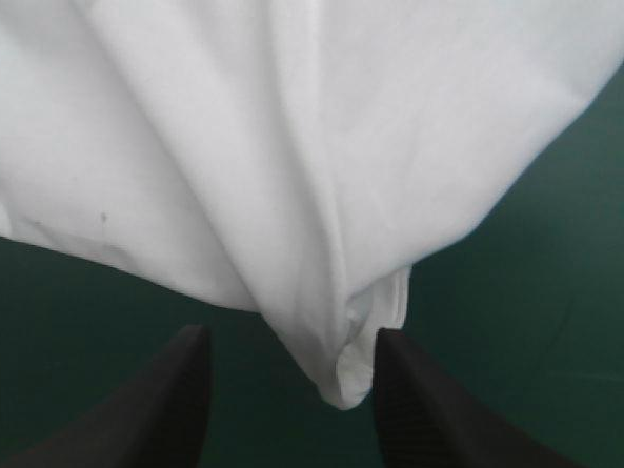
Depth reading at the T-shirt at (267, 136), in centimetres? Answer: 15 centimeters
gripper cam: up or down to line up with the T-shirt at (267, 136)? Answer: up
